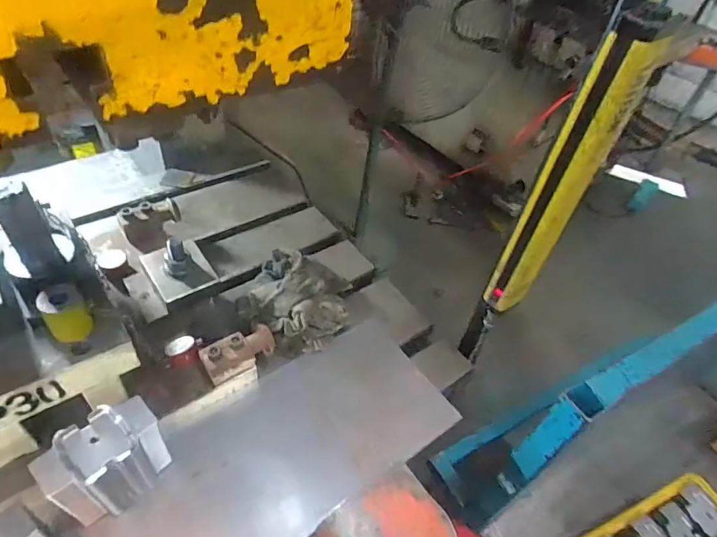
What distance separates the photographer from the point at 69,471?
1.327ft

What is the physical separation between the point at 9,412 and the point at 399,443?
0.413 m

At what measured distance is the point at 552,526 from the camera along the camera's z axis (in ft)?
2.572

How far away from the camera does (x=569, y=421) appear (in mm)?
521

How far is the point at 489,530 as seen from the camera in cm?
78.4

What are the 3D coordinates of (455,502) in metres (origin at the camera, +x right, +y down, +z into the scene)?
(0.171, 0.415, 0.823)

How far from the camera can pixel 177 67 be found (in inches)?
8.96

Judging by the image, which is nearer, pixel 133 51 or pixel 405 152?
pixel 133 51

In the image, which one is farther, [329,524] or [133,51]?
[329,524]

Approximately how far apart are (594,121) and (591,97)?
0.021 metres

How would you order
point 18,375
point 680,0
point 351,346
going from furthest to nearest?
point 680,0 → point 351,346 → point 18,375

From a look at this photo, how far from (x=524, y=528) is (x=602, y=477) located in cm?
17.4

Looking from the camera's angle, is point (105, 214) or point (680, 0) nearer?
point (105, 214)

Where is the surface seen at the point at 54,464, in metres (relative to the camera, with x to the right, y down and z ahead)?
(-0.272, 0.174, 0.405)

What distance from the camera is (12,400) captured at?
17.50 inches

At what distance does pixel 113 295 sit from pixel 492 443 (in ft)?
2.154

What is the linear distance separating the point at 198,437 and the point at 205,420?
0.071 feet

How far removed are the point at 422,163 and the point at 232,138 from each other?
1766 millimetres

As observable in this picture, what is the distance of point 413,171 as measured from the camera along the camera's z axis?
8.008 ft

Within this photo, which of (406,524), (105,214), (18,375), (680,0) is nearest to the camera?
(18,375)

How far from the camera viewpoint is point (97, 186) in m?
1.098

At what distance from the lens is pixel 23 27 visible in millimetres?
181

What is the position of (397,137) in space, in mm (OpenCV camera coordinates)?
(217, -744, 2647)
